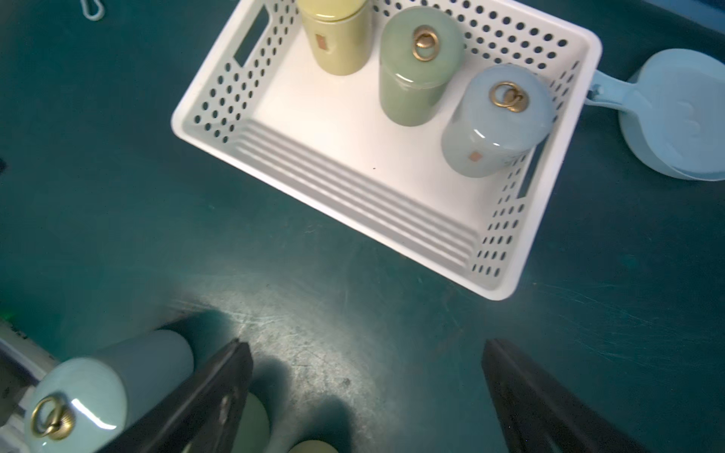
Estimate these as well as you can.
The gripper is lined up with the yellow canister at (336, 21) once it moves 0.03 meters left and 0.14 meters up.
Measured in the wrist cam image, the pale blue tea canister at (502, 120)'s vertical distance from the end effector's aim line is 0.06 meters up.
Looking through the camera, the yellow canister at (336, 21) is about 0.25 meters away.
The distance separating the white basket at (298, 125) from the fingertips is 0.29 meters.
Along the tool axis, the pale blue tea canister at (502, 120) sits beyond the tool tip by 0.18 meters.
